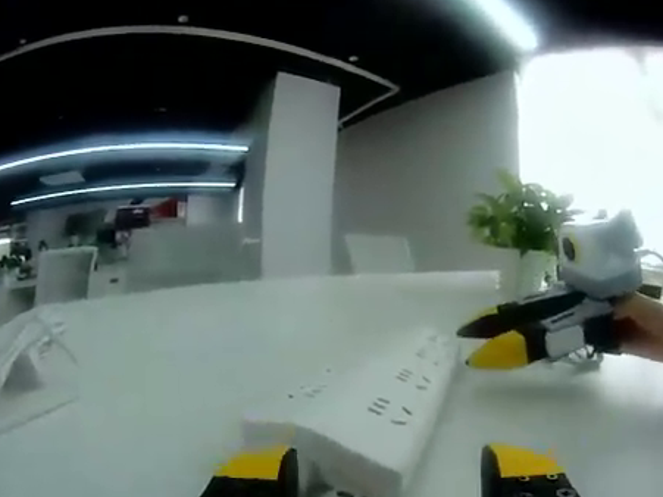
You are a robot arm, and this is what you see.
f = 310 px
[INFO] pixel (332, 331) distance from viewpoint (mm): 405
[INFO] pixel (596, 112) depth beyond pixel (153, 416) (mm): 1160
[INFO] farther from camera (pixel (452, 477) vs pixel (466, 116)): pixel (466, 116)
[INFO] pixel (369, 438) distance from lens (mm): 117
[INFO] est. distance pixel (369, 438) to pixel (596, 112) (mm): 2286
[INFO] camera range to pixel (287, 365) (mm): 285
